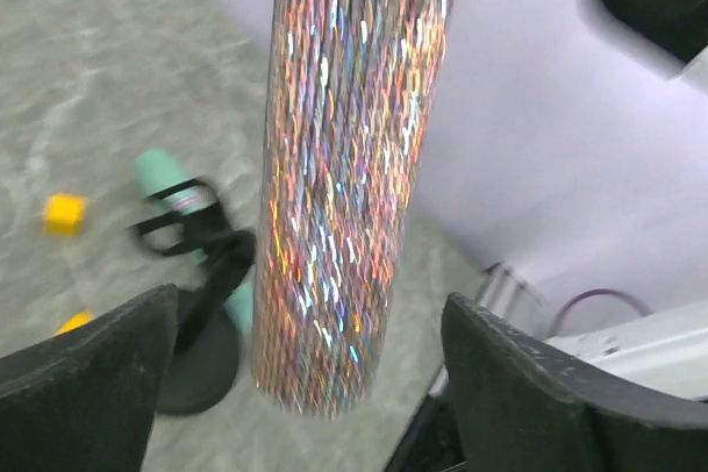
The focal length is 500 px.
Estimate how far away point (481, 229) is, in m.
0.722
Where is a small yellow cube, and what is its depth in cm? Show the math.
Position in the image: (64, 213)
Endpoints: (60, 234), (68, 194)
Span in the image = √((68 - 60)² + (234 - 194)²) = 41 px
Actual span ≈ 3.5 cm
Distance = focal length · actual span / span in the image = 500 · 3.5 / 41 = 42.7 cm
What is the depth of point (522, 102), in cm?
60.2
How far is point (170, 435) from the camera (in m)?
0.399
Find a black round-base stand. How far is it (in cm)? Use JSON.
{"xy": [201, 373], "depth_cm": 42.0}
